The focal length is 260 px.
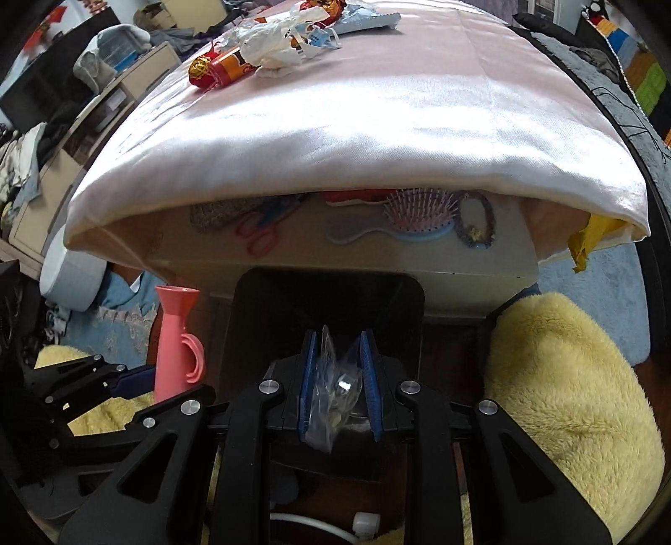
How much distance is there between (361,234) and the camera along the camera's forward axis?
0.249 meters

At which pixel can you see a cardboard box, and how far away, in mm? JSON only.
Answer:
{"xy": [356, 252], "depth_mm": 247}

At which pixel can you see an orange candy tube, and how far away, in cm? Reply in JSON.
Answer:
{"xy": [226, 69], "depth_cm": 13.6}

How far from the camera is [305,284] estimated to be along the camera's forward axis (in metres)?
0.252

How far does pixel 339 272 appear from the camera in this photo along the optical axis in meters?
0.250

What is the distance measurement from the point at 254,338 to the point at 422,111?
23.4cm

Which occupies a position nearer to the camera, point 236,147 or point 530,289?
point 236,147

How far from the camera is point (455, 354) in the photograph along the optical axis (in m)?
0.391

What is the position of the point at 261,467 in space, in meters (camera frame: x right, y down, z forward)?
(-0.018, 0.046, 0.048)

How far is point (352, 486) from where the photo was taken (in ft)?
1.117

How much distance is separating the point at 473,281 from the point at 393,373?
19.0 cm

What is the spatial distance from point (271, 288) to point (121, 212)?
0.165 metres

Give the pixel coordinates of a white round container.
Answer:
[71,268]

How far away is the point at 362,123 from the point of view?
0.095 meters

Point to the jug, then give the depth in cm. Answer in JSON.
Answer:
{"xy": [178, 336], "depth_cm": 12.7}

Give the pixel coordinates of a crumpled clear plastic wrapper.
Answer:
(335, 389)

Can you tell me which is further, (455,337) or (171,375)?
(455,337)

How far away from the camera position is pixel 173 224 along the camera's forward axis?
32.5 centimetres

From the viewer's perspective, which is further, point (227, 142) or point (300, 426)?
point (227, 142)

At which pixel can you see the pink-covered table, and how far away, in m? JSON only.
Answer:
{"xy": [378, 117], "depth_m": 0.094}

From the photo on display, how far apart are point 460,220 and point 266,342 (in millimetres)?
225

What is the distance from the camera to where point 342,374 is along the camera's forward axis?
0.408 ft

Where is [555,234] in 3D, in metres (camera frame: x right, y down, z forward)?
(0.198, -0.037, 0.166)
